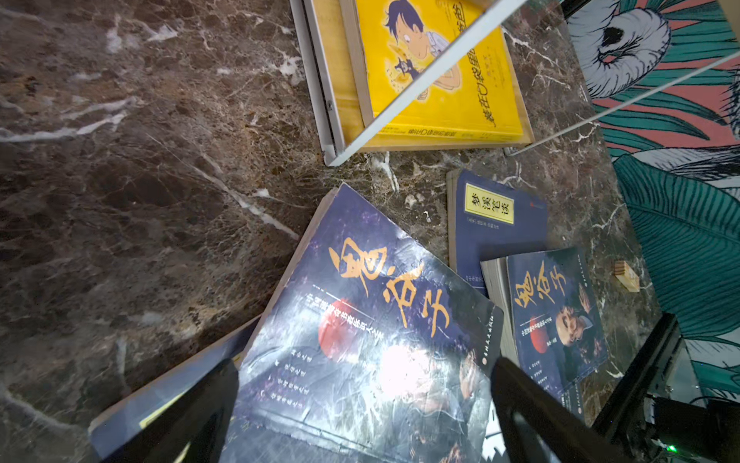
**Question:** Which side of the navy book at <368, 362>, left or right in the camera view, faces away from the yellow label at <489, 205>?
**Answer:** left

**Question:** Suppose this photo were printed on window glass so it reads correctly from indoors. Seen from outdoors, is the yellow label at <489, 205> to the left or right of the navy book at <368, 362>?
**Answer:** left

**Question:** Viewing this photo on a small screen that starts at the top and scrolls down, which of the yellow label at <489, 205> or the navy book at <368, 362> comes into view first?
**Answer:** the yellow label

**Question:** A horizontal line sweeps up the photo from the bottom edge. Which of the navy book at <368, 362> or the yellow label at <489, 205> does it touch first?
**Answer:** the navy book

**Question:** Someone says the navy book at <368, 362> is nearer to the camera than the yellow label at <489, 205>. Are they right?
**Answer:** yes

